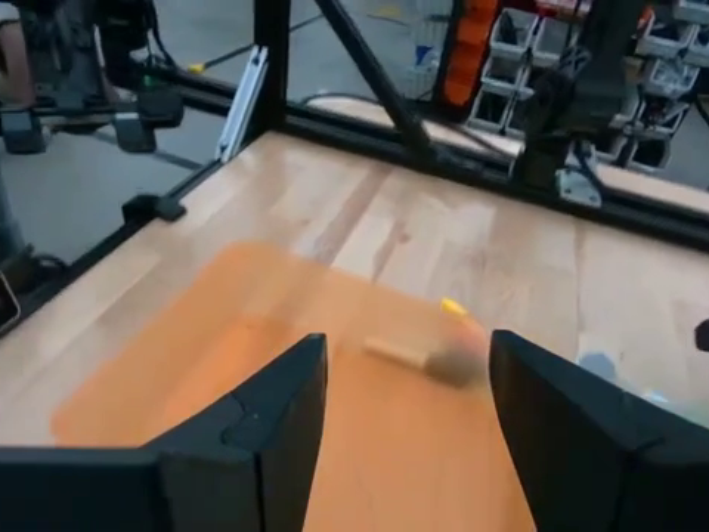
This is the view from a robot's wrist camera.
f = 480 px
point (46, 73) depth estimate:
375 millimetres
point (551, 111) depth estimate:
520 millimetres
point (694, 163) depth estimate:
2648 millimetres
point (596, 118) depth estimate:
510 millimetres
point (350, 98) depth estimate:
748 millimetres
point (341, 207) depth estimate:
533 millimetres
